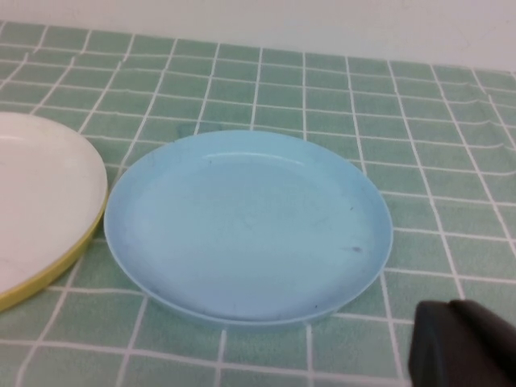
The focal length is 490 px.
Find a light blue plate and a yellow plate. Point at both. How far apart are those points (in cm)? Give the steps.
Light blue plate: pixel (244, 229), depth ≈ 33.6 cm
Yellow plate: pixel (52, 171), depth ≈ 36.5 cm
Gap across the image ≈ 14.9 cm
Depth gap = 36.5 − 33.6 = 2.9 cm
Straight-line distance = √(gap across the image² + depth gap²) = √(14.9² + 2.9²) = 15.2 cm
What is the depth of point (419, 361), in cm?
10.7
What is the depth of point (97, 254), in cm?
31.0
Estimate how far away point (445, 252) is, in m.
0.34
